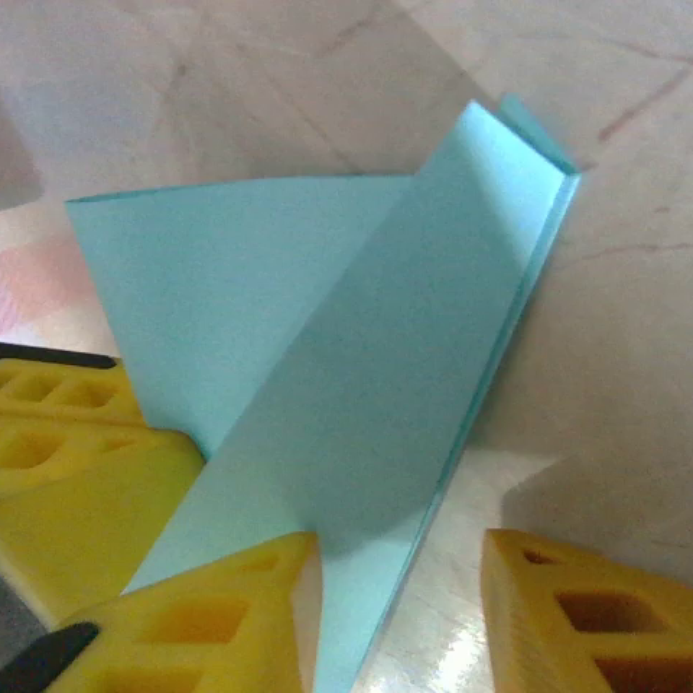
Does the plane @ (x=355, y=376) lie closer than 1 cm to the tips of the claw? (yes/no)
no
